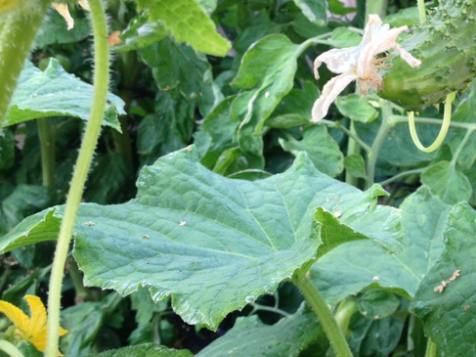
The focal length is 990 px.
**Question:** How far does the green vine stem at (77, 183) sit from the green leaf at (221, 233)?
**Answer:** 20.9cm

**Question:** Where along the depth axis is the green leaf at (221, 233), counting from the camera?
**Answer:** 49.2cm

